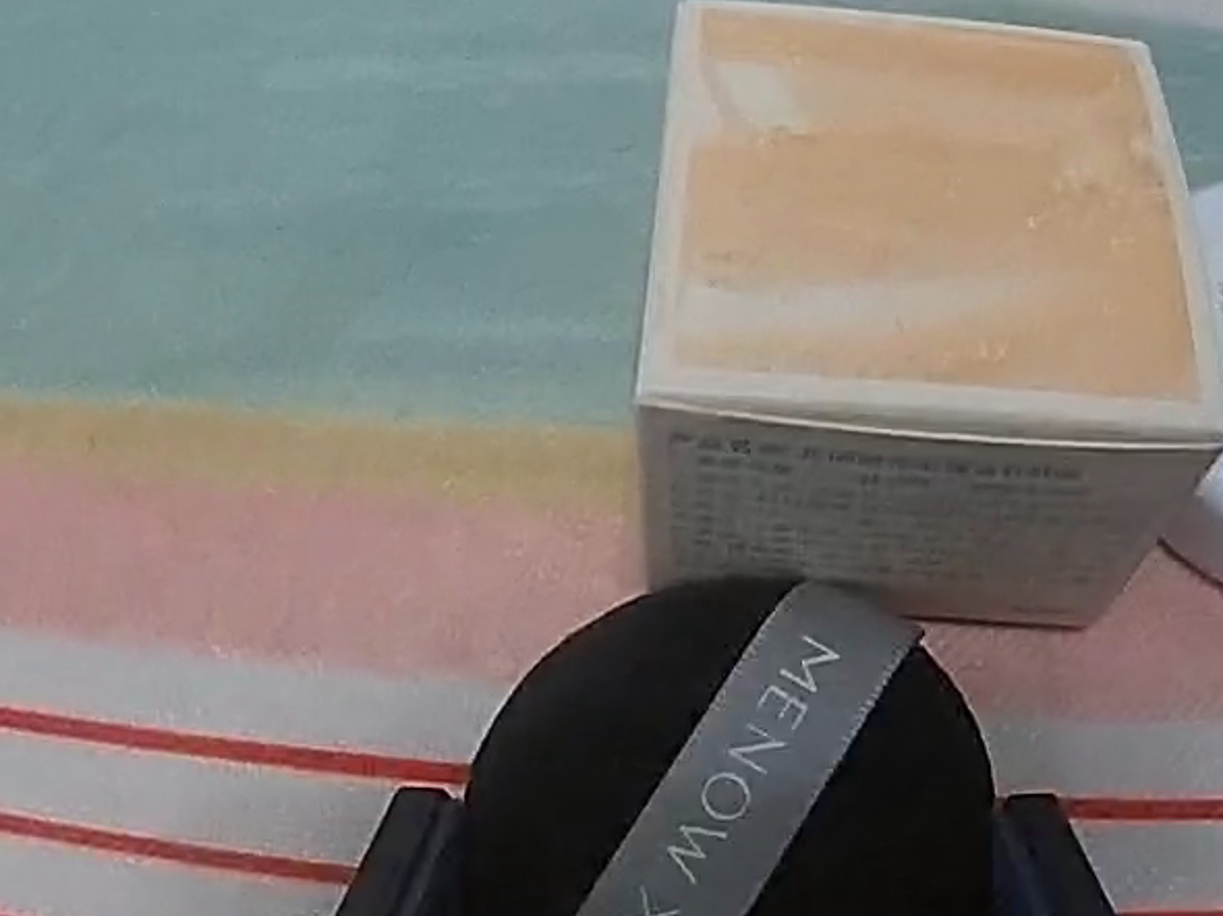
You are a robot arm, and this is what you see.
Q1. What does the orange-topped square box measure across (millimetres)? No need to be exact.
A1. ~50 mm

Q2. How much distance separates the camera from the orange-topped square box (millimetres)? No need to be exact.
A2. ~104 mm

